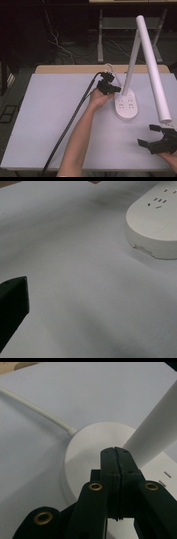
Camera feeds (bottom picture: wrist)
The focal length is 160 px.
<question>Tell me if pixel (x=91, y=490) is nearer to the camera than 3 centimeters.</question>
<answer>no</answer>
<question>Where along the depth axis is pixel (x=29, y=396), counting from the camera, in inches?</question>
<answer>7.6 inches</answer>
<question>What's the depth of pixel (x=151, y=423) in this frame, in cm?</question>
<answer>8.8 centimeters</answer>
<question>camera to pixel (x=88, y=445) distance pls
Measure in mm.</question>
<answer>141 millimeters</answer>
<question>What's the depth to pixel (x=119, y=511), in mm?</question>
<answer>77 millimeters</answer>
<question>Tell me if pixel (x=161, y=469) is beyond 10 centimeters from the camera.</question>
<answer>yes</answer>
